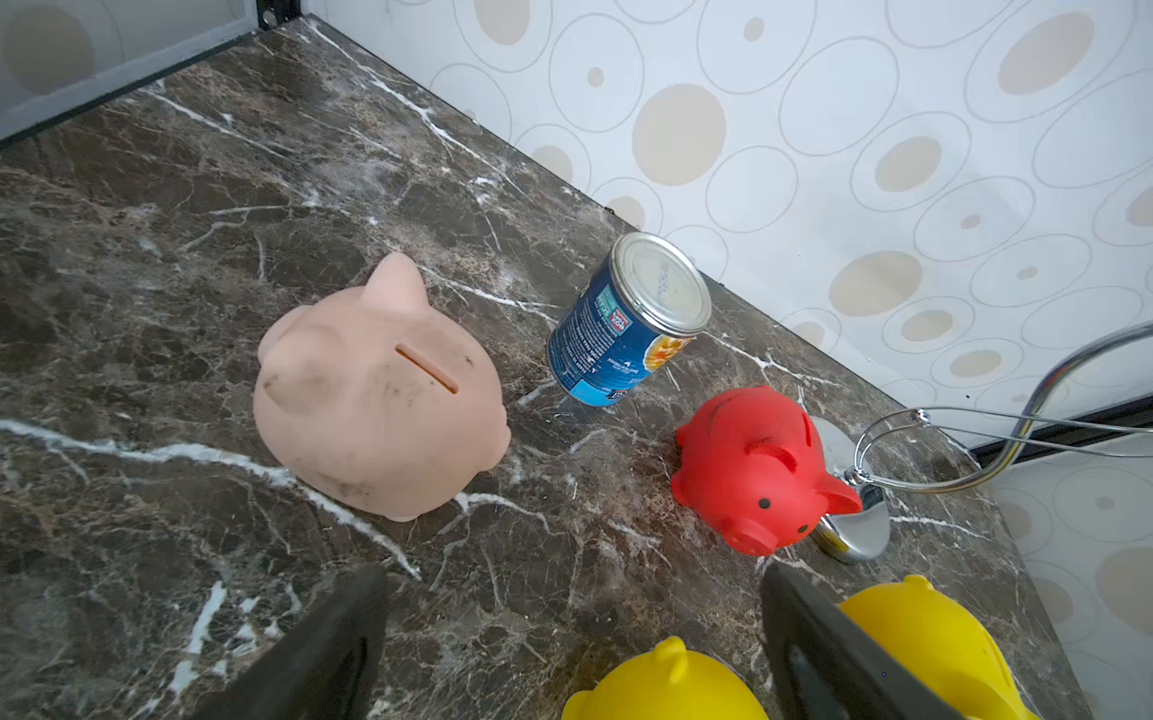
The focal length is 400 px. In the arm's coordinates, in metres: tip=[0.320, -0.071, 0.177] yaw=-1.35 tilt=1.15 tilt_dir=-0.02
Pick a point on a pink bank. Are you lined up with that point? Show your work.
Pink bank: at (373, 385)
Where the gripper would land if lowered straight down: (424, 632)
Gap right in the picture ≈ -0.055 m
Gap up in the picture ≈ 0.074 m
Picture right, in the arm's axes = (cos(yaw), sin(yaw)) = (cos(-1.35), sin(-1.35)) = (0.219, -0.976)
Picture up, in the arm's axes = (-sin(yaw), cos(yaw)) = (0.976, 0.219)
Move = gap right × picture right + gap up × picture up = -0.055 × (0.219, -0.976) + 0.074 × (0.976, 0.219) = (0.060, 0.070) m
Target = tip + move = (0.320, -0.071) + (0.060, 0.070) = (0.380, -0.001) m
Distance to move = √(0.060² + 0.070²) = 0.092 m
Lined up (within 0.02 m)? 0.092 ≥ 0.02, so no
